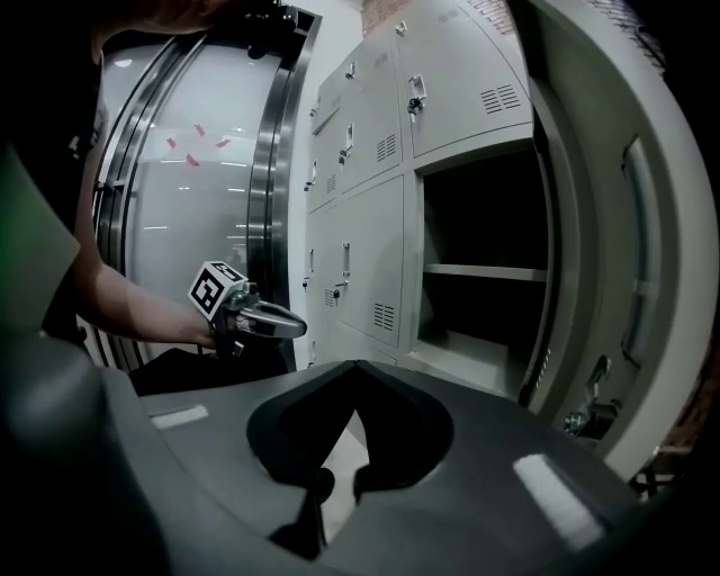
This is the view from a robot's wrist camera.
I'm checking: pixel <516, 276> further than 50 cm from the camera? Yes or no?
no
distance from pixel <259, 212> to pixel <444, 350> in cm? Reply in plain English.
roughly 97.1 cm
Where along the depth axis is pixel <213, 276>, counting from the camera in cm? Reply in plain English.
19.6 cm from the camera.
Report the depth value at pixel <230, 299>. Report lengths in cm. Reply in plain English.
The camera is 20.9 cm from pixel <230, 299>.
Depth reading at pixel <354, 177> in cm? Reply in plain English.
I'd estimate 49.2 cm.
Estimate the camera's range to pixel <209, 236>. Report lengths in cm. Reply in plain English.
66.0 cm from the camera.
